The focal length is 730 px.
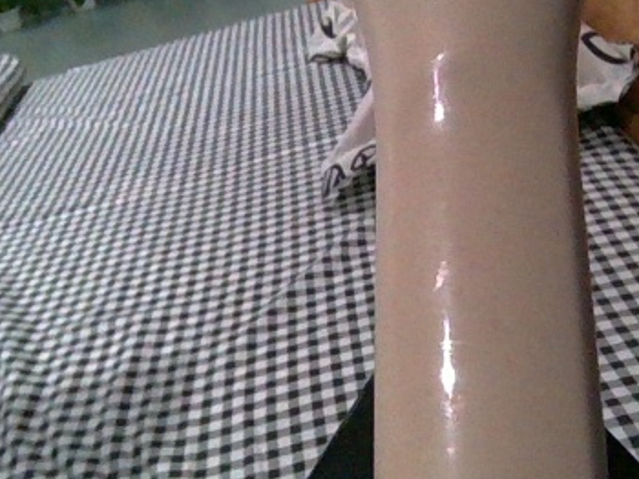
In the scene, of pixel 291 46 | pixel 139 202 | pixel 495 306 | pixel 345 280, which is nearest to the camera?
pixel 495 306

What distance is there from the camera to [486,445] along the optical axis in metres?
0.07

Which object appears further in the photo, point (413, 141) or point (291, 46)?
point (291, 46)

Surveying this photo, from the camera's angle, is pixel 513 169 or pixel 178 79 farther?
pixel 178 79

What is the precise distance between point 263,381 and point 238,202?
13.43 inches

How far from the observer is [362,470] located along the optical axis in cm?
8.1

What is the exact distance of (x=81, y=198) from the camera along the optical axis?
1.11 meters

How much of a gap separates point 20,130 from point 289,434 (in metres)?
1.05

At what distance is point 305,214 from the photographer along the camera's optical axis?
0.90m

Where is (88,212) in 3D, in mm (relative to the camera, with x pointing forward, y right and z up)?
(1070, -324, 38)

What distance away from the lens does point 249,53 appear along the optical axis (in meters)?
1.43

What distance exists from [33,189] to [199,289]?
0.49m

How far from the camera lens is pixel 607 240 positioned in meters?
0.70

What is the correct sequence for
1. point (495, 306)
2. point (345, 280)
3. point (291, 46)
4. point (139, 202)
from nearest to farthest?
point (495, 306) → point (345, 280) → point (139, 202) → point (291, 46)

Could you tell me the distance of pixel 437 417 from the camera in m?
0.07

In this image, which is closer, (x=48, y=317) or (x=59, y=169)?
(x=48, y=317)

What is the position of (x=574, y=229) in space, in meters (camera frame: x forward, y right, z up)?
(0.076, 0.028, 0.001)

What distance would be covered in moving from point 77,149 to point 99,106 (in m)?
0.18

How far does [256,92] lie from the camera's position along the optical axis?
1.26 meters

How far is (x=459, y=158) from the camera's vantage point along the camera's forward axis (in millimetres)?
78

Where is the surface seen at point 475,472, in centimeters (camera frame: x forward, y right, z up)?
(6.8, 1.5, -2.2)

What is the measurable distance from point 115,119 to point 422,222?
1341 millimetres
